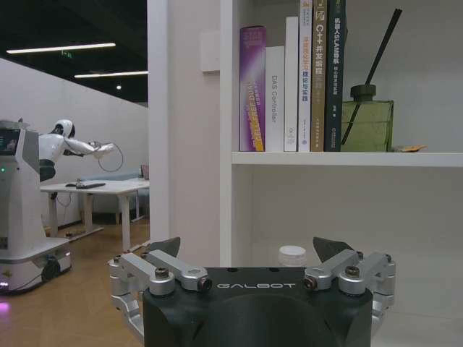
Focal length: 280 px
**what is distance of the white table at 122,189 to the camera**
296.9cm.

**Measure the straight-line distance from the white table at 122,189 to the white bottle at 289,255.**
284.6cm.

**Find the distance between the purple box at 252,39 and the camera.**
45.5cm.

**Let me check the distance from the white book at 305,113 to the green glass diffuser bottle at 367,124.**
12.4cm.

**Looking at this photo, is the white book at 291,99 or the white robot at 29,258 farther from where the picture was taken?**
The white robot.

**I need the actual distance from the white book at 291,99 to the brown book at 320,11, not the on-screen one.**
13.7cm.

